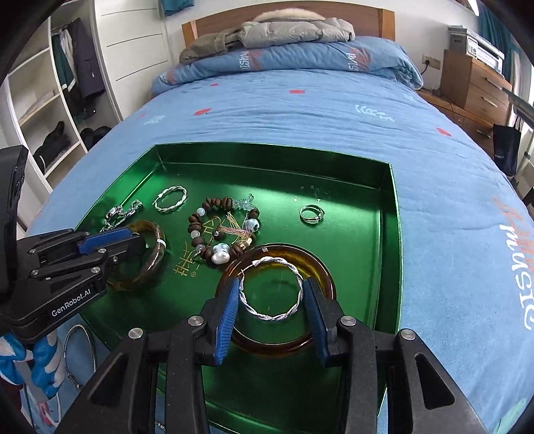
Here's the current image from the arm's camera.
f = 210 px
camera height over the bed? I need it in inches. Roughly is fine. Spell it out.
five inches
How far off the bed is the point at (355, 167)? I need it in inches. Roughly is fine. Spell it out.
one inch
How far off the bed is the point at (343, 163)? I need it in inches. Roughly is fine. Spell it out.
one inch
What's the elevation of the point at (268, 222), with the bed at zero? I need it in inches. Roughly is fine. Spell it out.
zero inches
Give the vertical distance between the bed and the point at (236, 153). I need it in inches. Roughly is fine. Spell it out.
one inch
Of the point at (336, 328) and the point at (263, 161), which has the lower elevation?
the point at (263, 161)
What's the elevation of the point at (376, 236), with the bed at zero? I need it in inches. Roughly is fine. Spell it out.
zero inches
